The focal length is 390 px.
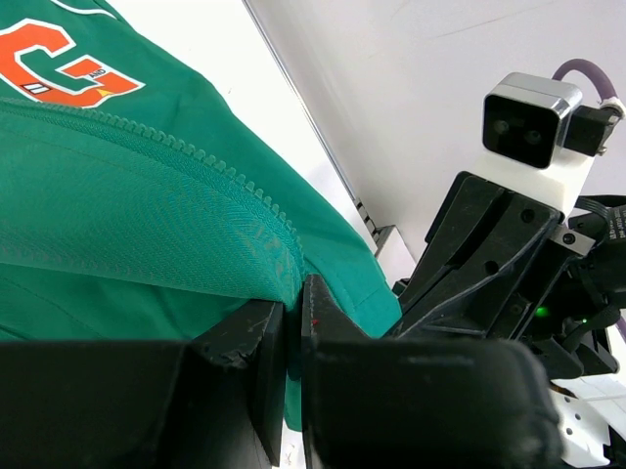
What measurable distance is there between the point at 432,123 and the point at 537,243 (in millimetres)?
439

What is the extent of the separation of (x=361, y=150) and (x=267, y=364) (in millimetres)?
640

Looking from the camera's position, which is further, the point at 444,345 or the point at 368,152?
the point at 368,152

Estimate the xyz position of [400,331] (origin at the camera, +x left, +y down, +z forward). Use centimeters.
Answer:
(-4.2, 4.5, 18.3)

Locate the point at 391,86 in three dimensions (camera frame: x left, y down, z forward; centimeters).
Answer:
(-12.2, -23.6, 59.4)

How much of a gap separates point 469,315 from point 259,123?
39.7cm

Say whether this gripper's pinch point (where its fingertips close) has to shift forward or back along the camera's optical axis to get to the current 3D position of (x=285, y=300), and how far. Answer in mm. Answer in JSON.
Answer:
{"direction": "back", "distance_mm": 38}

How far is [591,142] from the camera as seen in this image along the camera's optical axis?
0.198 metres

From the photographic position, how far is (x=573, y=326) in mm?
286

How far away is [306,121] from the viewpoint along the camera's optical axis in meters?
0.604

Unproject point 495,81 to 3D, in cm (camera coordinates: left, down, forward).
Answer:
(-25.0, -21.5, 52.2)

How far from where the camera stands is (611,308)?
10.62 inches

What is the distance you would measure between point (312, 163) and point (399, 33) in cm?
22.3

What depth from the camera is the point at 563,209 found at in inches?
8.22

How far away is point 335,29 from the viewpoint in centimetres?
58.8

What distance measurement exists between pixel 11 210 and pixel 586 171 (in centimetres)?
26.3

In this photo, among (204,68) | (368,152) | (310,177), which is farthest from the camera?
(368,152)

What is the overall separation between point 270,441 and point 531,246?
0.589ft

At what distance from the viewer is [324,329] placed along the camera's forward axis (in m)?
0.088

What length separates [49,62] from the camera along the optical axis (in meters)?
0.295

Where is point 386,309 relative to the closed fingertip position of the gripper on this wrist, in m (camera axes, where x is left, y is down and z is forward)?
(-0.042, 0.018, 0.036)

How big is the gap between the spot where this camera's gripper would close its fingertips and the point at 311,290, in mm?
30

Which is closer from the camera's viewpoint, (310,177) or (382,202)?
(310,177)

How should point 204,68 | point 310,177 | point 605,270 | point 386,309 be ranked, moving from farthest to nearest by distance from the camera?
point 310,177 > point 204,68 > point 605,270 > point 386,309

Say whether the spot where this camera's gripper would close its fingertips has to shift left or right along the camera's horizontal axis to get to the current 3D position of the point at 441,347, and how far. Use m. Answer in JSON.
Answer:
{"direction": "right", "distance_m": 0.018}

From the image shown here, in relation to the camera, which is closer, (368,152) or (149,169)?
(149,169)

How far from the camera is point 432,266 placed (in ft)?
0.670
